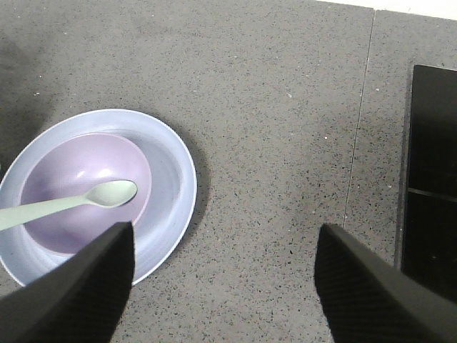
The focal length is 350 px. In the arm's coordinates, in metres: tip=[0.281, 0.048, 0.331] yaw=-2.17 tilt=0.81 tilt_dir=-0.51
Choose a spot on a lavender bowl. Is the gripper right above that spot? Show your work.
Lavender bowl: pixel (88, 160)
Spot straight below the gripper: (246, 299)
Error right in the image ~ -0.181 m
Error up in the image ~ 0.148 m
Image right, in the arm's axes = (cos(yaw), sin(yaw)) = (cos(-2.17), sin(-2.17)) = (-0.564, -0.826)
Image up, in the arm's axes = (-sin(yaw), cos(yaw)) = (0.826, -0.564)
Move = error right * image right + error up * image up = -0.181 * (-0.564, -0.826) + 0.148 * (0.826, -0.564) = (0.224, 0.066) m
Goal = tip + move = (0.281, 0.048) + (0.224, 0.066) = (0.505, 0.114) m
Distance to move = sqrt(0.224**2 + 0.066**2) = 0.234 m
Lined up (within 0.02 m)? 0.234 >= 0.02, so no
